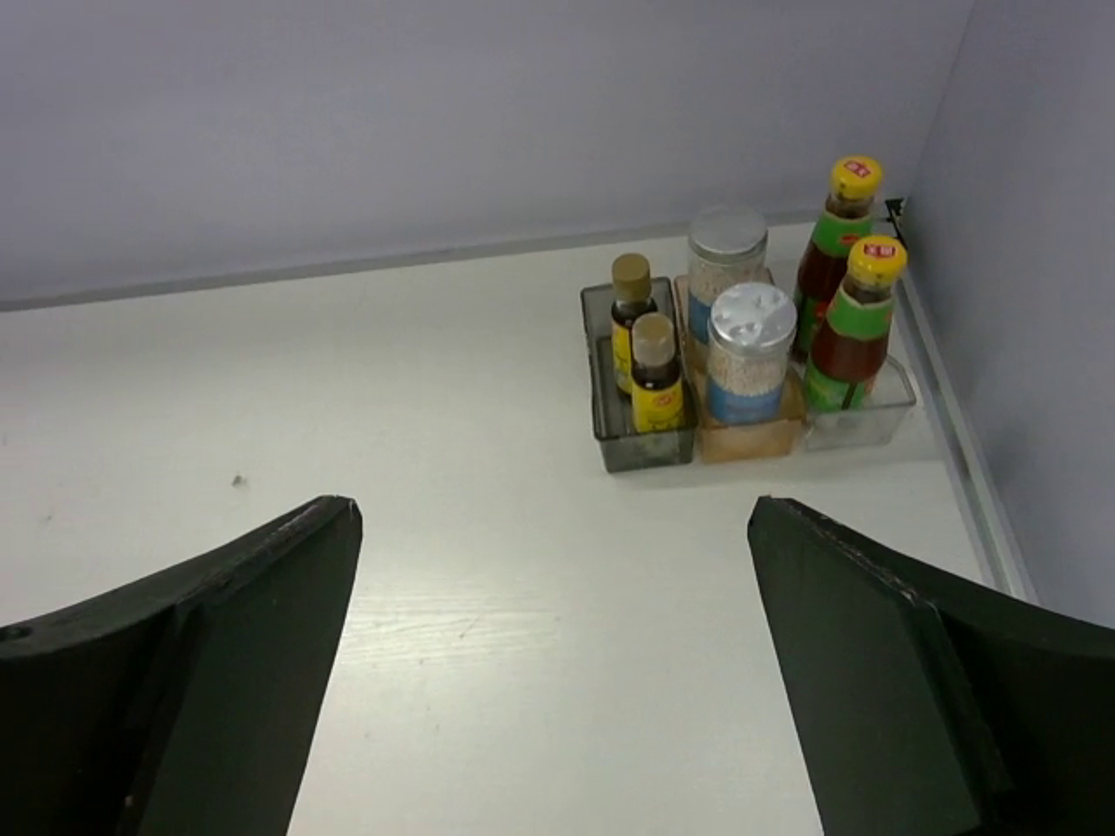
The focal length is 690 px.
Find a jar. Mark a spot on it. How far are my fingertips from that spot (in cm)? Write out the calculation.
Where the fingertips would meet: at (551, 511), depth ≈ 14.9 cm
Jar: at (753, 321), depth ≈ 45.9 cm
Forward = object depth − fingertip depth = 45.9 − 14.9 = 31.0 cm
Right of the fingertips ≈ 13.5 cm
Down from the fingertips ≈ -8.4 cm
Straight-line distance = √(forward² + right² + down²) = √(31.0² + 13.5² + (-8.4)²) = 34.8 cm
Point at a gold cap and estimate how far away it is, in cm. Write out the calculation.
Position in the image: (629, 269)
Edges: (631, 253), (631, 300)
Apparent size = 300 − 253 = 47 px
True size ≈ 3.4 cm
Depth = focal length × true size ÷ apparent size = 690 × 3.4 ÷ 47 = 49.9 cm
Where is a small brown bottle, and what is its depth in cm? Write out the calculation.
Position in the image: (655, 364)
Edges: (631, 373), (679, 371)
Apparent size = √((679 − 631)² + (373 − 371)²) = 48 px
True size ≈ 3.5 cm
Depth = focal length × true size ÷ apparent size = 690 × 3.5 ÷ 48 = 50.3 cm
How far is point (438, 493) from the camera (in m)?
0.598
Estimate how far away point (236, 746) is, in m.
0.095
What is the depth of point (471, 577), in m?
0.552
